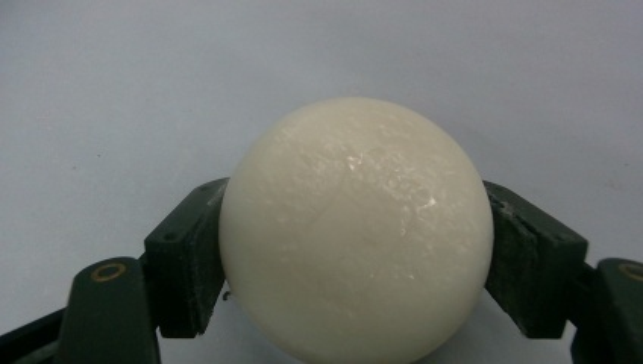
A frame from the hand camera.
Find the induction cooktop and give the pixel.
induction cooktop not visible
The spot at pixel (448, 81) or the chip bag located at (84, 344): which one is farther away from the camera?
not in the image
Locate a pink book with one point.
can't see any pink book
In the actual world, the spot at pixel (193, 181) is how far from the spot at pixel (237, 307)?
0.043 meters
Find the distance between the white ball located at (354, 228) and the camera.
0.068 meters
